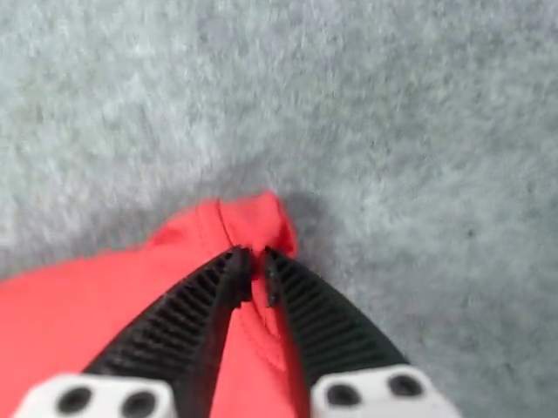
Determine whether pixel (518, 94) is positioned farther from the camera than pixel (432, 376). no
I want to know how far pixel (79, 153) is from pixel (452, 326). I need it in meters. 0.164 meters
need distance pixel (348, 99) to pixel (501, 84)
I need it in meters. 0.051 meters
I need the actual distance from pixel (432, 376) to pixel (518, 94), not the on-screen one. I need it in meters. 0.116 meters
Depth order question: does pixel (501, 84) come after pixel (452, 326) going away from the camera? no
